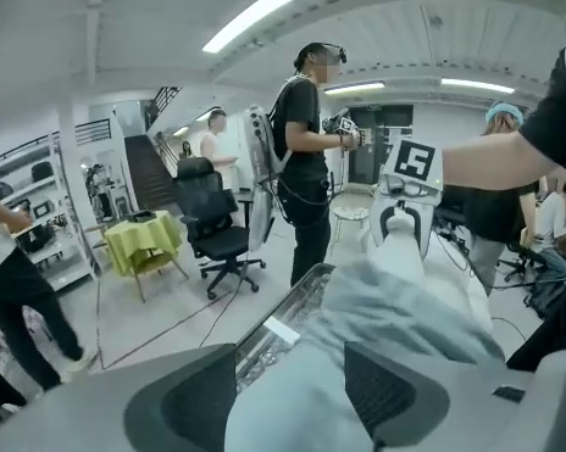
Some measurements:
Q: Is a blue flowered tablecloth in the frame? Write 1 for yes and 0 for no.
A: 0
